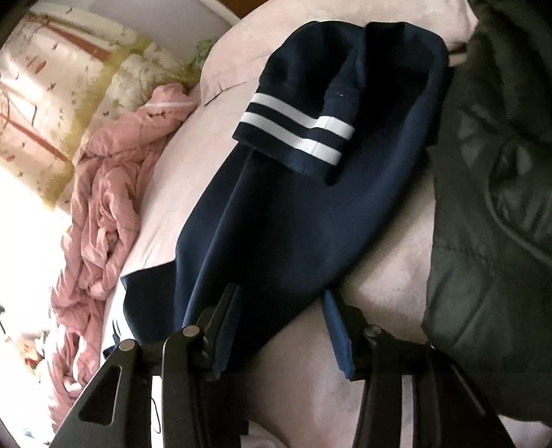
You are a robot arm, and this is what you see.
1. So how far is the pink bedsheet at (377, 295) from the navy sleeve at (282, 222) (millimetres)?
72 millimetres
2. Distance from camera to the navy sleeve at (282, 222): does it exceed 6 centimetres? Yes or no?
yes
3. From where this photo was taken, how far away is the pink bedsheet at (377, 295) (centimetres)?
9.5 centimetres
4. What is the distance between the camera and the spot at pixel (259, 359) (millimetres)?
122 millimetres
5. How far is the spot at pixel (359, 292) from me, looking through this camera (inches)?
4.0 inches
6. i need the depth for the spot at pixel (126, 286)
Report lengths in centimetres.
20.7 centimetres
